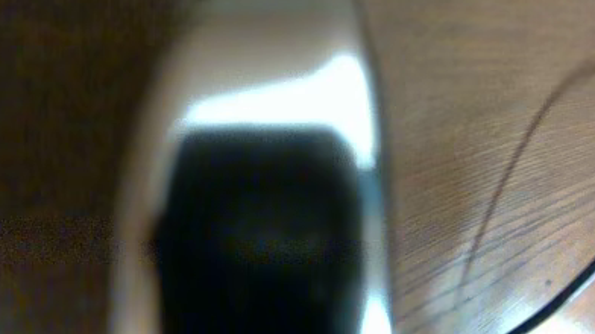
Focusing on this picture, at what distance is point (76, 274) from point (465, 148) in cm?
13.4

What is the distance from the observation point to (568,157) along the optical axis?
0.259m

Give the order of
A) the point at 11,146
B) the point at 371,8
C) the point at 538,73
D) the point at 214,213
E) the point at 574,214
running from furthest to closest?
1. the point at 574,214
2. the point at 538,73
3. the point at 371,8
4. the point at 214,213
5. the point at 11,146

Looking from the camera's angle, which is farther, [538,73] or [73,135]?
[538,73]

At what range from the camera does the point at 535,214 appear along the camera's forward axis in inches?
9.67

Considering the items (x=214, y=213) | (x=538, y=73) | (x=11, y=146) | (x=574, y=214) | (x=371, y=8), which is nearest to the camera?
(x=11, y=146)

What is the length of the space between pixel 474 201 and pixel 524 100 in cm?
4.8

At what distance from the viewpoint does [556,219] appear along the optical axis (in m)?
0.274

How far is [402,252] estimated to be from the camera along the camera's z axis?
16.6cm

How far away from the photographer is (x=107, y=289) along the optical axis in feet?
0.309

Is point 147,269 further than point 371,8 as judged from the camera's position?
No

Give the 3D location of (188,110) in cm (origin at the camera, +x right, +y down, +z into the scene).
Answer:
(-1.9, -1.0, 8.7)

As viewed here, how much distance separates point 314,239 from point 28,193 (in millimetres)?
57

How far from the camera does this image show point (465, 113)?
0.168m

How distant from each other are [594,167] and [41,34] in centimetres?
31.8

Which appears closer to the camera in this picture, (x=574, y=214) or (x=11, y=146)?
(x=11, y=146)

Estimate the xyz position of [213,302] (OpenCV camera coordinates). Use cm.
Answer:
(-1.7, 2.7, 10.1)

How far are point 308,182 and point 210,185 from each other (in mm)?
23

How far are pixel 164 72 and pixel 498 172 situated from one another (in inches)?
6.18

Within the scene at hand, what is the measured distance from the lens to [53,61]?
0.248 feet

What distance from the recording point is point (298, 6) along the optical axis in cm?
10.1

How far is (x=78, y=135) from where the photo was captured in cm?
8.2

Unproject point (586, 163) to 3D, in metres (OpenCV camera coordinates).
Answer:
(0.170, -0.002, 0.285)
